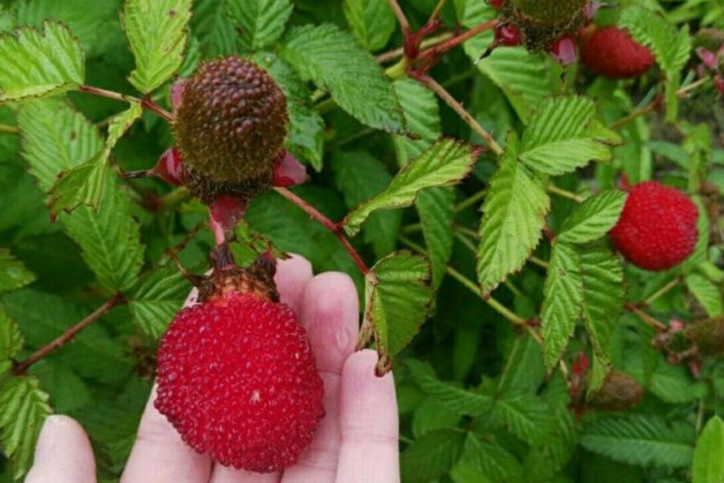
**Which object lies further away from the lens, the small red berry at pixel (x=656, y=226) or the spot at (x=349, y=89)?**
the small red berry at pixel (x=656, y=226)

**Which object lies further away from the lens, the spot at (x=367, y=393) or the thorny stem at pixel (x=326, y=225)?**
the spot at (x=367, y=393)

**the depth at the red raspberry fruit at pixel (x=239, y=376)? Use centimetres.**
approx. 28 cm

